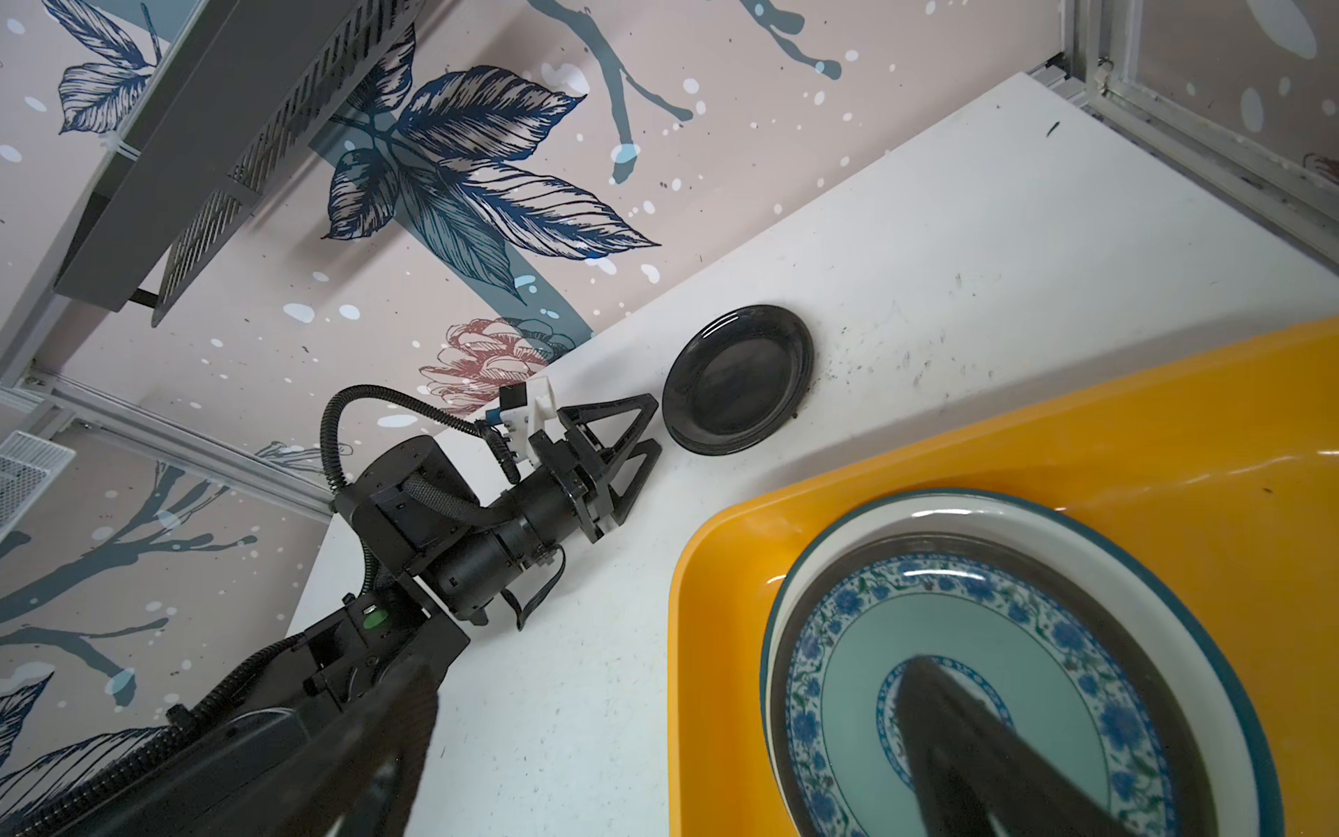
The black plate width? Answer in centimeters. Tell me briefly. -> Something like 15.0 cm.
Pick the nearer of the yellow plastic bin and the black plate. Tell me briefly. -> Going with the yellow plastic bin.
